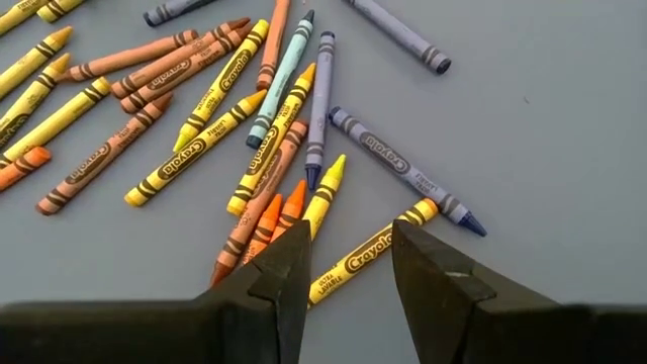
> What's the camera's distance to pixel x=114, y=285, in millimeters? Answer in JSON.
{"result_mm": 157}
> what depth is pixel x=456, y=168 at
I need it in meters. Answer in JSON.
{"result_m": 0.16}
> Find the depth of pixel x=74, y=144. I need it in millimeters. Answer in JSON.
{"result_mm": 188}
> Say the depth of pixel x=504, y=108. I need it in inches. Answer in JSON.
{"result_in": 6}
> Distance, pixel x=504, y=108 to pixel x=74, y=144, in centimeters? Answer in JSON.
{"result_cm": 24}
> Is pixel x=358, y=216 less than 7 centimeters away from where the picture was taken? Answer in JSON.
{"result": false}
